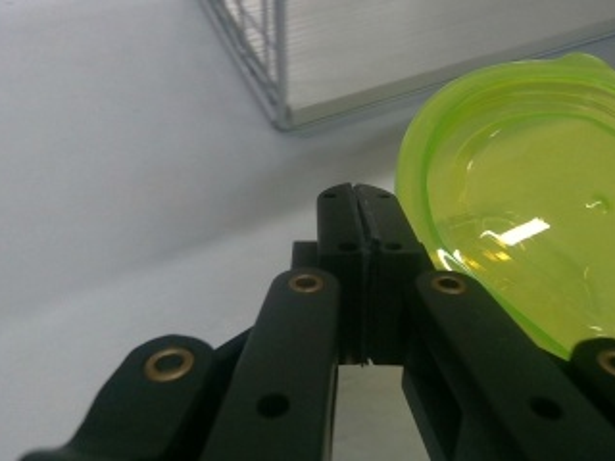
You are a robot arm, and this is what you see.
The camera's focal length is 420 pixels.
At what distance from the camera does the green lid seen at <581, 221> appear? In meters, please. Its depth is about 0.173 meters.
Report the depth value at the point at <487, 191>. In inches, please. I'd say 7.0 inches.
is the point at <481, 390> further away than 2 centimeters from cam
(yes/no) Yes.
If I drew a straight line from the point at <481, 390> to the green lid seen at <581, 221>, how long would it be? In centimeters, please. It comes to 15.5 centimeters.
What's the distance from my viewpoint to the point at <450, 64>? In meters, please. It's roughly 0.202 meters from the lens.
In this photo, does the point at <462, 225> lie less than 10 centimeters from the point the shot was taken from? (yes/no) No.
